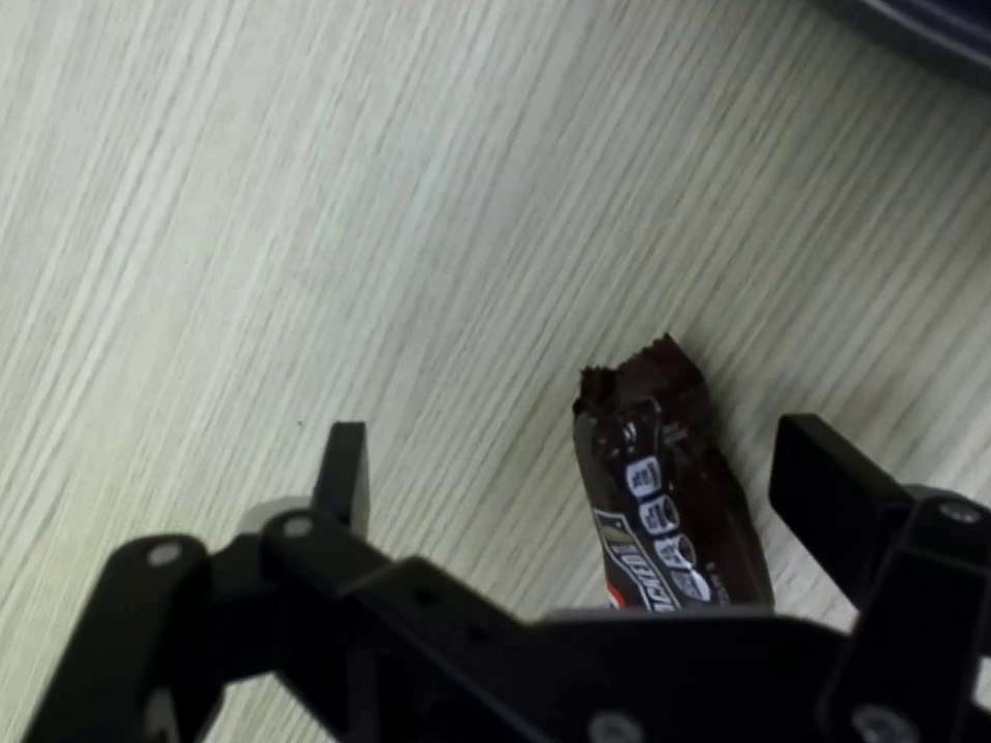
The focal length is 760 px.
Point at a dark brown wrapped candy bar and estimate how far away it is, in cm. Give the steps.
Location: (669, 505)
Opposite edges: (590, 507), (731, 467)
Span in pixels = sqrt((731 - 590)**2 + (507 - 467)**2) = 147 px
True span ~ 3.3 cm
Depth = focal length * true span / span in pixels = 760 * 3.3 / 147 = 17.1 cm
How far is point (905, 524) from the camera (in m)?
0.117
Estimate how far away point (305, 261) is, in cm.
21.0
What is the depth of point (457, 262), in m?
0.196
